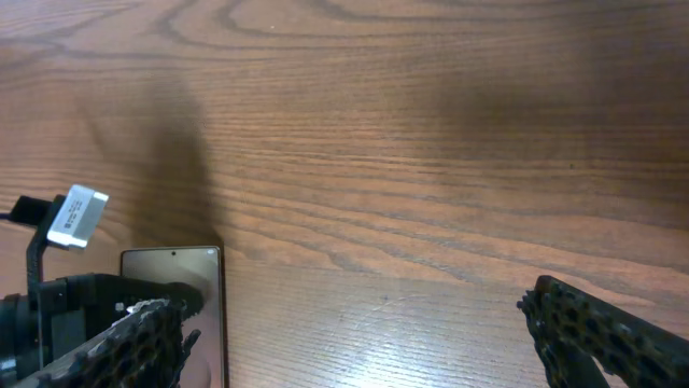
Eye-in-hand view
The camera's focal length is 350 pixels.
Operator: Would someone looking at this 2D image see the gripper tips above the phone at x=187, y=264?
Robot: No.
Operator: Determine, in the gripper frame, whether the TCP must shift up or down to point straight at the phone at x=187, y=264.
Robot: Go down.
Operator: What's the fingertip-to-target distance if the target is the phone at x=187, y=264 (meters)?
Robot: Distance is 0.263 m.
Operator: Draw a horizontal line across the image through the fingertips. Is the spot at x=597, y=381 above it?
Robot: No.
